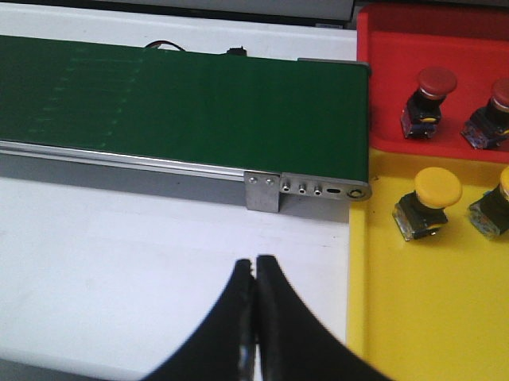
Is the yellow button located at (437, 186) sitting left or right of the fingertips?
Going by the photo, right.
I'm teleoperating. How do I nudge the gripper in its own frame to get to the yellow tray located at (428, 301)? A rough figure will do.
Head 15cm to the right, 15cm down and 19cm forward.
how far forward must the claw go to be level with the red button located at (437, 81)
A rough figure will do.
Approx. 30cm.
wrist cam: the red button located at (437, 81) above or below the jaws' center line, how far
A rough figure will do.
Target offset 3cm up.
What's the lateral misalignment of the red button located at (437, 81) relative to the jaws? A rough figure will do.
Best guess: 18cm to the right.
Question for the scene: gripper goes 10cm ahead in its facing direction — is the yellow button located at (437, 186) still beyond it? (yes/no)
yes
